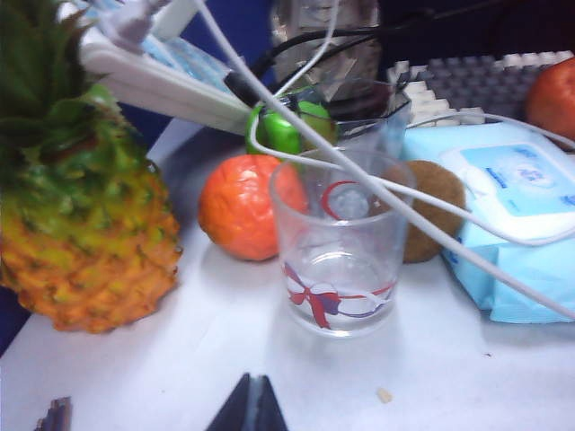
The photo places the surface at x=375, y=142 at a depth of 29.5 centimeters.
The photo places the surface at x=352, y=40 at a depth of 42.3 centimeters.
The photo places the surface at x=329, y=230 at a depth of 20.2 centimeters.
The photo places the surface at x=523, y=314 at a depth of 23.2 centimeters.
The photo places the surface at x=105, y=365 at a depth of 25.2 centimeters.
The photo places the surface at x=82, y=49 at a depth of 22.7 centimeters.
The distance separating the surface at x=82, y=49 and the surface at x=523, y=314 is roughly 28.8 centimeters.
